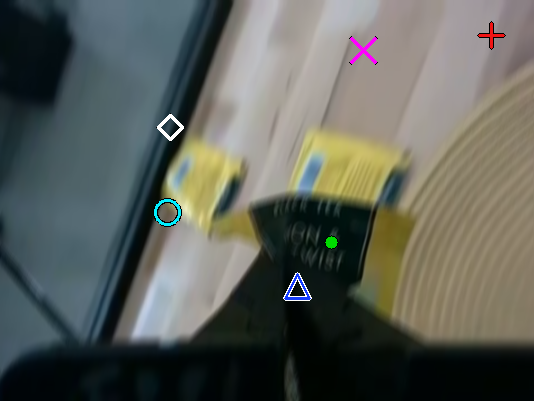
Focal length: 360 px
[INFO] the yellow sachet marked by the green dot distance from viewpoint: 0.099 m
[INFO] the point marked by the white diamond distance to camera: 0.322 m
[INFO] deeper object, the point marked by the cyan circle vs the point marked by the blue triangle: the point marked by the cyan circle
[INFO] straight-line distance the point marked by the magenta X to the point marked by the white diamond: 0.173 m
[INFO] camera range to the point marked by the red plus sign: 0.212 m
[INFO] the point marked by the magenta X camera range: 0.252 m
